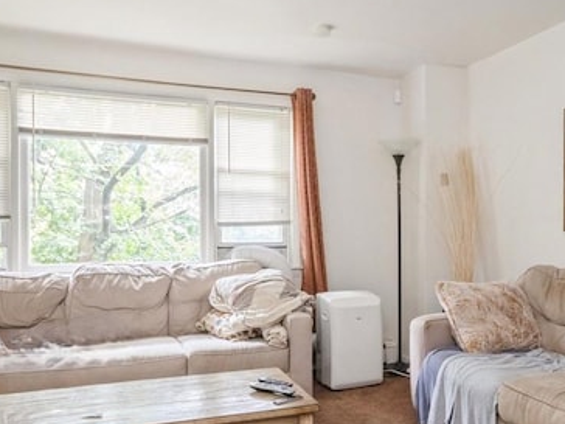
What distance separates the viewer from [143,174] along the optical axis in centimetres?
417

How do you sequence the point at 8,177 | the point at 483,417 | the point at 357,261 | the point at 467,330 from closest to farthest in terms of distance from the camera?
the point at 483,417
the point at 467,330
the point at 8,177
the point at 357,261

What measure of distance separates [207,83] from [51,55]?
40.9 inches

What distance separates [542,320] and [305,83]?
2.57 metres

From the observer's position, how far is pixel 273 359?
3230 mm

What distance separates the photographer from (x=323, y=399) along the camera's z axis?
3592mm

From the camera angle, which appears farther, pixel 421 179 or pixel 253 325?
pixel 421 179

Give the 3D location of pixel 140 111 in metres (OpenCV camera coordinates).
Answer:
(-1.01, -0.73, 4.14)

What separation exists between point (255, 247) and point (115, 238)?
991mm

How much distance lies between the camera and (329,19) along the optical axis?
3.44m

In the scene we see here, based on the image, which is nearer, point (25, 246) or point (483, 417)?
point (483, 417)

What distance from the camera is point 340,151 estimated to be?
4515mm

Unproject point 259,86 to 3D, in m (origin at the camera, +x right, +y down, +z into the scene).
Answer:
(-0.16, -0.98, 4.38)

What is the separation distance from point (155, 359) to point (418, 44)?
2.69m

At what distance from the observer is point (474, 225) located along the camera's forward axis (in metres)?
4.11

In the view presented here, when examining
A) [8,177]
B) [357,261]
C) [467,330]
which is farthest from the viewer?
[357,261]

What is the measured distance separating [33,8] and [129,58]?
0.76 m

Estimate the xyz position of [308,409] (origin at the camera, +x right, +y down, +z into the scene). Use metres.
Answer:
(0.10, 0.76, 2.10)

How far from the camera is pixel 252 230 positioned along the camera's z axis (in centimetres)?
435

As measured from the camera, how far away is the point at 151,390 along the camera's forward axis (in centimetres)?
242

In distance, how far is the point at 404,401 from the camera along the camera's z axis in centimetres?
348

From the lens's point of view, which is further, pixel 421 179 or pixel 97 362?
pixel 421 179

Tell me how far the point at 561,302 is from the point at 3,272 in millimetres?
3419
